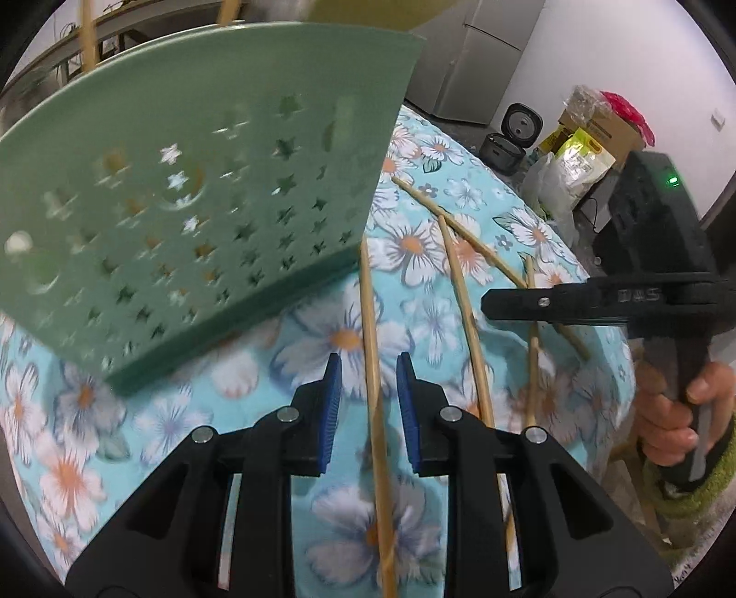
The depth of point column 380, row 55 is 2.7in.
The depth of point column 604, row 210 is 50.5in.
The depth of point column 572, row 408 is 6.0in.
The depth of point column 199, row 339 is 4.8in.
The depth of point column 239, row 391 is 4.8in.
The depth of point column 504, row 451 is 2.5in.
